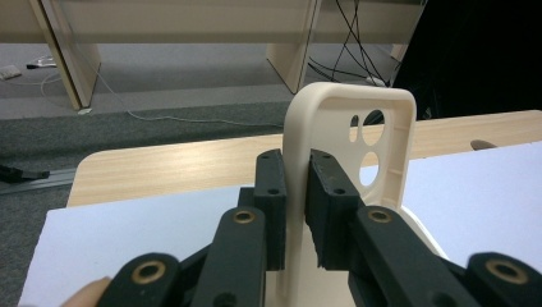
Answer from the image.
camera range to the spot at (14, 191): 1.002 meters.
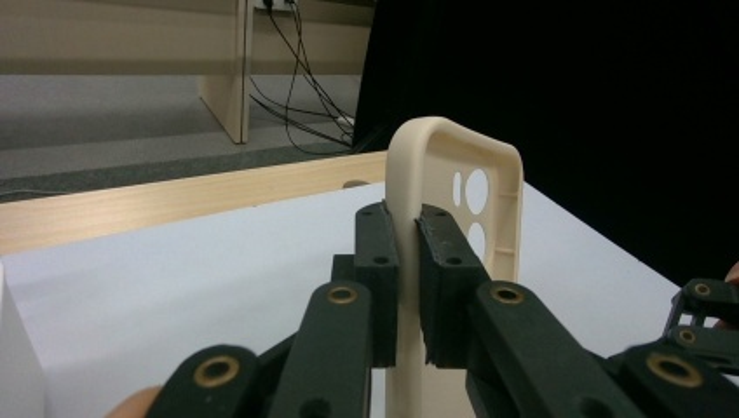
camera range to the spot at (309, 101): 2.246 meters.
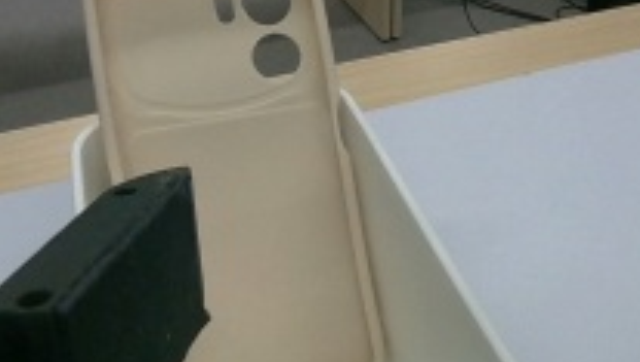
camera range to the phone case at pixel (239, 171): 0.252 meters.
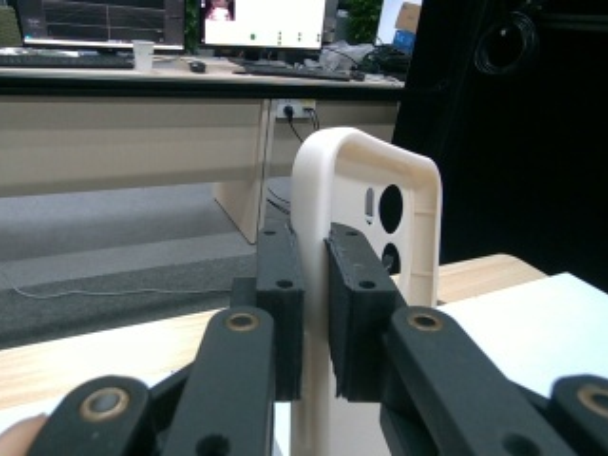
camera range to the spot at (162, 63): 1.498 meters.
